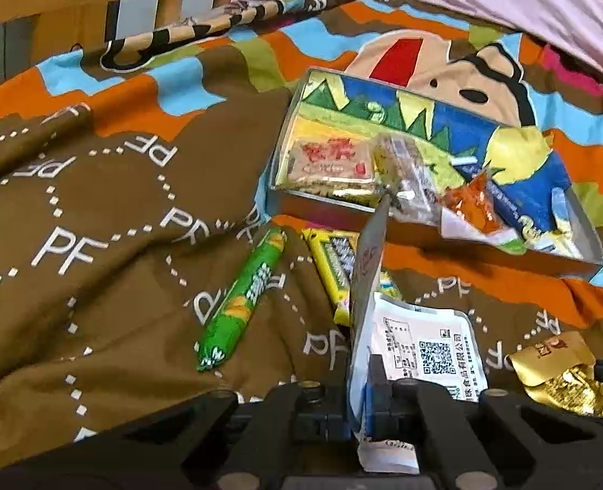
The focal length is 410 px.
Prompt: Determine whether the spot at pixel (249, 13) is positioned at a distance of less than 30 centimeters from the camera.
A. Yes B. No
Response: B

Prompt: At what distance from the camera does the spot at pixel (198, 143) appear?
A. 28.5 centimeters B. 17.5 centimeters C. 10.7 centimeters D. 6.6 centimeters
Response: A

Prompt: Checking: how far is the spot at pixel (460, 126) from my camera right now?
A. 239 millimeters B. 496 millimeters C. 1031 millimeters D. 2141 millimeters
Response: B

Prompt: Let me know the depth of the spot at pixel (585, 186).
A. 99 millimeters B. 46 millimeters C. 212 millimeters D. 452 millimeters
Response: D

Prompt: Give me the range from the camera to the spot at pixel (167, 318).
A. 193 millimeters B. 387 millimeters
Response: A

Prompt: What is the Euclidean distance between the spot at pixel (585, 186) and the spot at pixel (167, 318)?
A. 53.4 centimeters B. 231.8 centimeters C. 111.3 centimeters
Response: A

